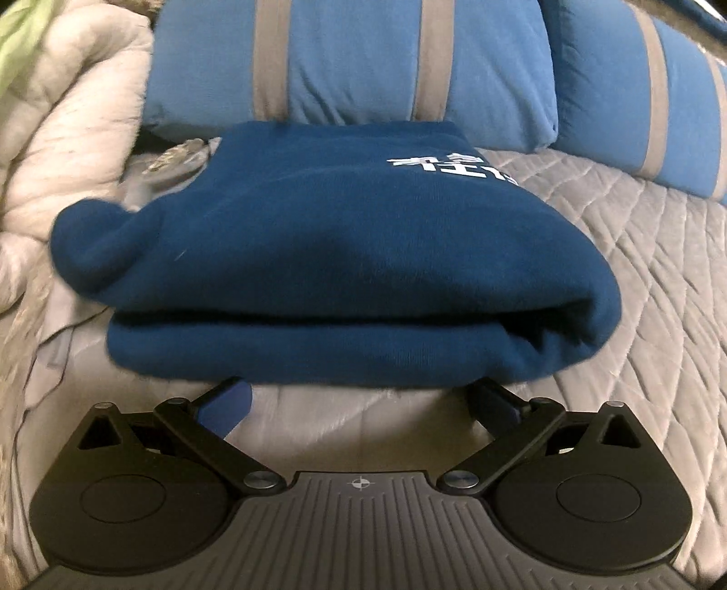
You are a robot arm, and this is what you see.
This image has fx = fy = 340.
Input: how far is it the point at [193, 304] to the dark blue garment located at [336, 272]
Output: 5.6 cm or so.
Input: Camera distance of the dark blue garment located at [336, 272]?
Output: It's roughly 10.4 cm from the lens.
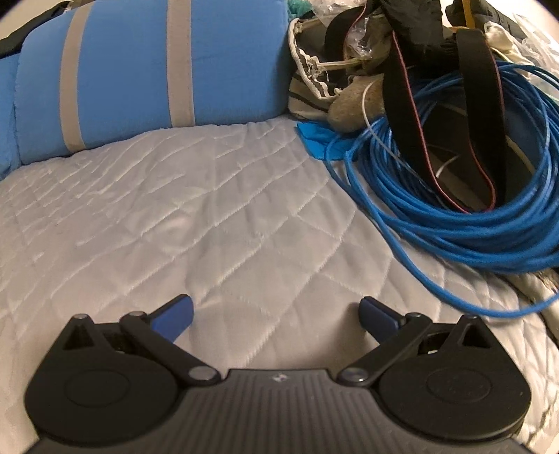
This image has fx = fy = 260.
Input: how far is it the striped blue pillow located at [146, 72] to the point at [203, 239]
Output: 33.7 cm or so.
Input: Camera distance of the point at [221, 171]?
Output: It's roughly 27.3 cm from the lens.
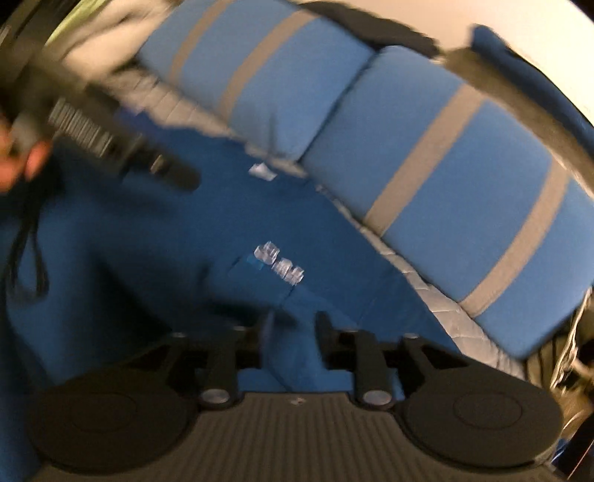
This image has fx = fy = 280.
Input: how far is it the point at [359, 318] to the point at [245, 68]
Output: 49.8 cm or so.
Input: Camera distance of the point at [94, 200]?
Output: It's roughly 22.9 cm from the lens.
